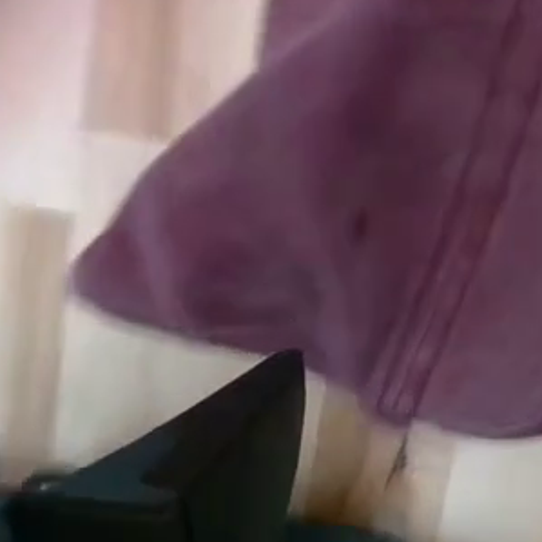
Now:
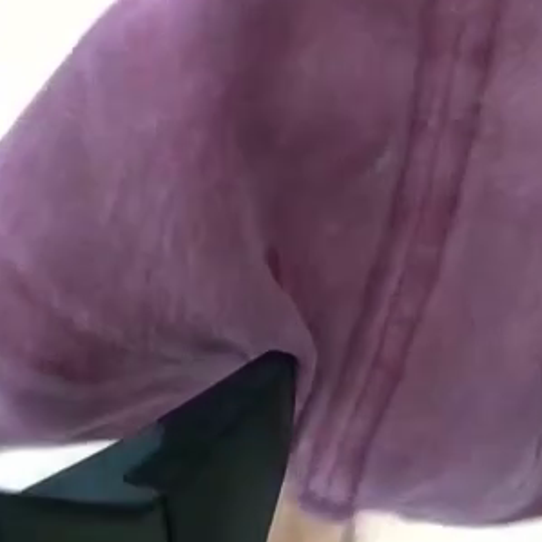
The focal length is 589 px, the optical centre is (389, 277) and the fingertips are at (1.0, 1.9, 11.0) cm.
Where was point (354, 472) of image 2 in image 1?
[416, 392]
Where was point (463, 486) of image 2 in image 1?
[493, 404]
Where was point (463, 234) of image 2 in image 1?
[512, 219]
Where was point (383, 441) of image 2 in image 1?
[440, 369]
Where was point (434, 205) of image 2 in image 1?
[485, 197]
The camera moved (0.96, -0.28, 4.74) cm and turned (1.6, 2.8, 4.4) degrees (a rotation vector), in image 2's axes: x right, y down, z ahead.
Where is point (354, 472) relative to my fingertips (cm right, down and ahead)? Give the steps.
In image 1: (416, 392)
Lens distortion: small
Corrected for the turn = (416, 392) rotated by (-1.6, -2.8, -4.4) degrees = (397, 408)
Parallax in y = 408 - 472 = -64 px
Pixels from centre = 408 - 277 = 131 px
Depth = (focal length * move down - pixels from centre * move ahead) / parallax = (589 * (-0.28) - 131 * 4.74) / (-64) = (-164.92 - 620.94) / (-64) = -785.86 / (-64) = 12.3 cm
Right of the camera = (x - centre x) * depth / focal length = (354 - 389) * 12.3 / 589 = -0.7 cm
Down from the camera = (y - centre y) * depth / focal length = (472 - 277) * 12.3 / 589 = 4.1 cm
Offset = (right, down, depth) - fingertips = (-0.7, 4.1, 12.3) - (1.0, 1.9, 11.0) = (-1.7, 2.2, 1.3) cm
Would closing now pinch that exact spot? no
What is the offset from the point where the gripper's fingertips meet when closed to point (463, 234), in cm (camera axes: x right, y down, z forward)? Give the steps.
In image 1: (512, 219)
Lens distortion: small
Corrected for the turn = (512, 219) rotated by (-1.6, -2.8, -4.4) degrees = (478, 228)
Parallax in x = 478 - 463 = 15 px
Pixels from centre = 478 - 389 = 89 px
Depth = (focal length * move right - pixels from centre * move ahead) / parallax = (589 * 0.96 - 89 * 4.74) / 15 = (565.44 - 421.86) / 15 = 143.58 / 15 = 9.6 cm
Right of the camera = (x - centre x) * depth / focal length = (463 - 389) * 9.6 / 589 = 1.2 cm
Down from the camera = (y - centre y) * depth / focal length = (234 - 277) * 9.6 / 589 = -0.7 cm
Offset = (right, down, depth) - fingertips = (1.2, -0.7, 9.6) - (1.0, 1.9, 11.0) = (0.2, -2.6, -1.4) cm
Would closing now pinch that exact spot? no
